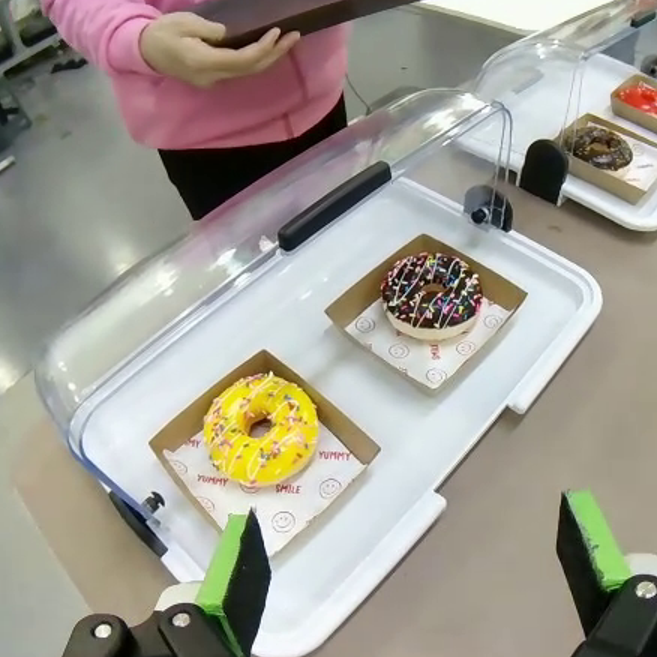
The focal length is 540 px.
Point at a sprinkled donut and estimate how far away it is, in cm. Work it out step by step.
Location: (431, 288)
Opposite edges: (386, 307), (479, 284)
Span in pixels = √((479 - 386)² + (307 - 284)²) = 96 px
Actual span ≈ 8.9 cm
Depth = focal length · actual span / span in pixels = 540 · 8.9 / 96 = 50.1 cm
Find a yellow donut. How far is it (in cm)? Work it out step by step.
Location: (254, 461)
Opposite edges: (207, 444), (316, 416)
Span in pixels = √((316 - 207)² + (444 - 416)²) = 113 px
Actual span ≈ 9.1 cm
Depth = focal length · actual span / span in pixels = 540 · 9.1 / 113 = 43.5 cm
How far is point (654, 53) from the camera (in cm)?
77.5
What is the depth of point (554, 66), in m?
0.526
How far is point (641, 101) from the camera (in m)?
0.731
